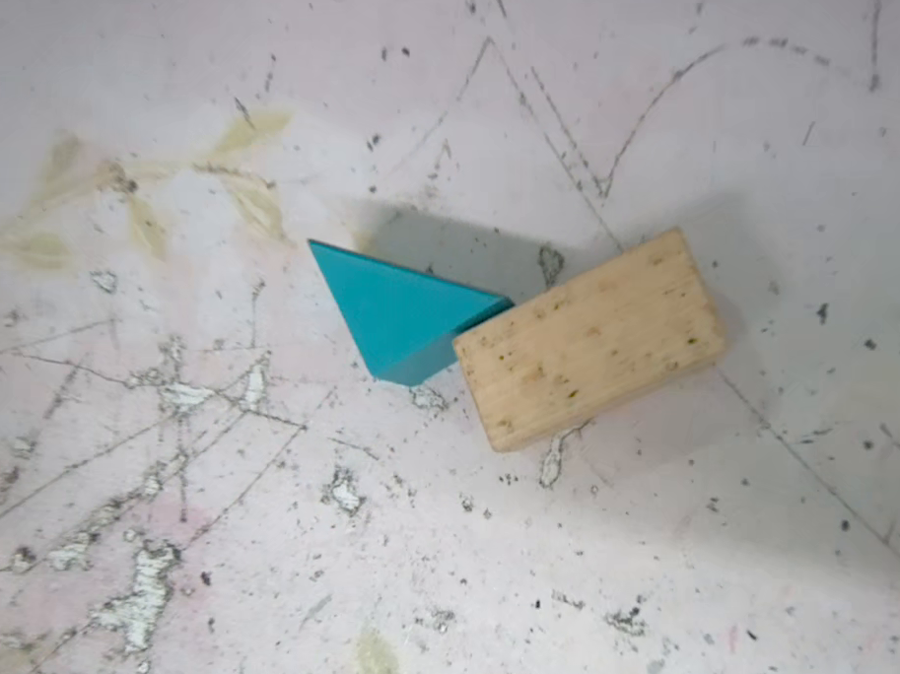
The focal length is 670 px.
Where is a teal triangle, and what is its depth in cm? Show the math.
Pixel: (399, 314)
Endpoints: (379, 378), (411, 270)
Size in pixels = sqrt((411 - 379)^2 + (378 - 270)^2) = 113 px
Actual size ≈ 2.7 cm
Depth = focal length * actual size / size in pixels = 670 * 2.7 / 113 = 16.0 cm
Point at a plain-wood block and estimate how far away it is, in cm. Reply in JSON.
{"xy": [592, 339], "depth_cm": 15.8}
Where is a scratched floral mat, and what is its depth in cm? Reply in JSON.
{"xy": [891, 151], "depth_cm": 17.0}
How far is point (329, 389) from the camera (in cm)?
20.6
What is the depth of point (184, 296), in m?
0.219
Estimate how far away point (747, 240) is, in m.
0.178
